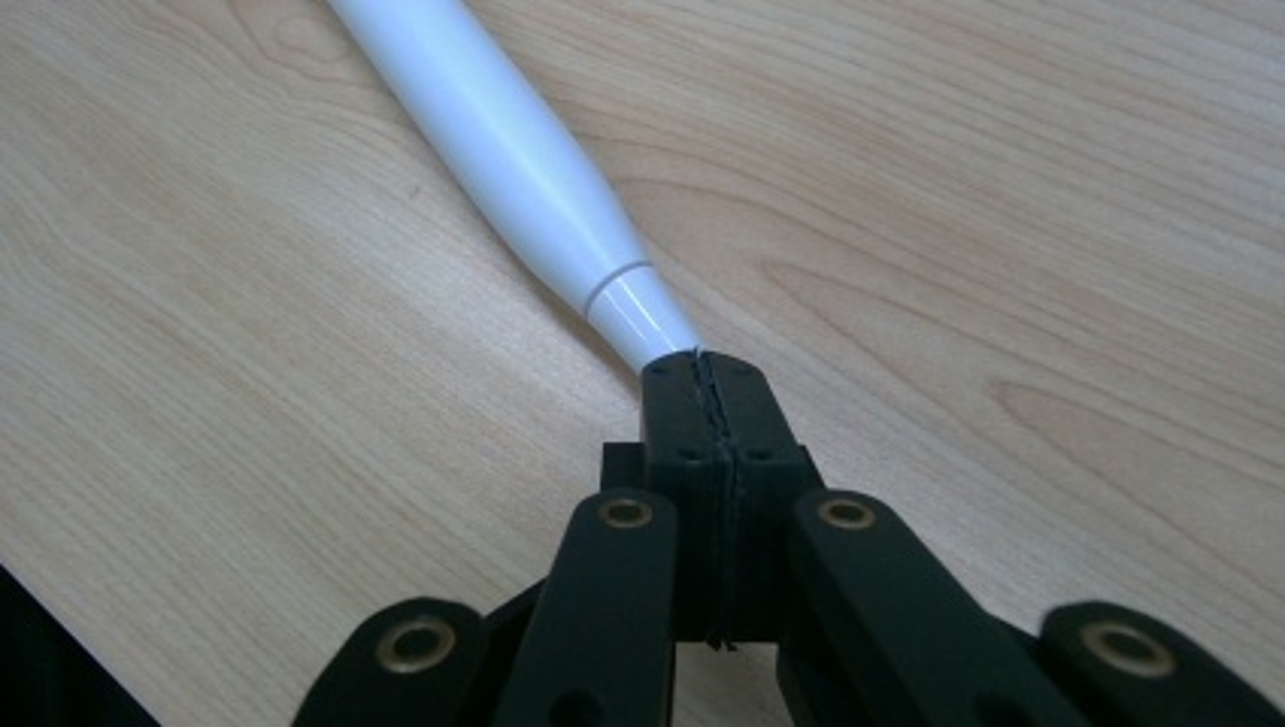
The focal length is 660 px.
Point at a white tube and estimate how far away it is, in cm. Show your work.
Location: (528, 174)
Endpoints: (475, 203), (568, 134)
Size in pixels = √((568 − 475)² + (203 − 134)²) = 116 px
Real size ≈ 2.4 cm
Depth = focal length × real size ÷ size in pixels = 660 × 2.4 ÷ 116 = 13.7 cm
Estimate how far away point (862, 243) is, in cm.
13.8
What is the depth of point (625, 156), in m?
0.150
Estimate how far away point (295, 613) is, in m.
0.122
